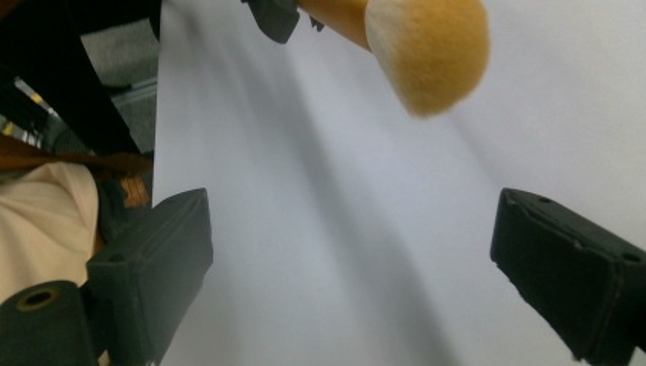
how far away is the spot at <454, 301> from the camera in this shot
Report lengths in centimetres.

Around 15 centimetres

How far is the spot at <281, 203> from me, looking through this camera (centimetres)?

Around 19 centimetres

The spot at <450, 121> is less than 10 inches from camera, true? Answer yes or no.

Yes

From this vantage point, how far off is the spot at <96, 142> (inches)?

Around 17 inches

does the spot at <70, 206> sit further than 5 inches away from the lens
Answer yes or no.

Yes

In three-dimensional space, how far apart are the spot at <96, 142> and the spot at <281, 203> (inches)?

Around 15 inches

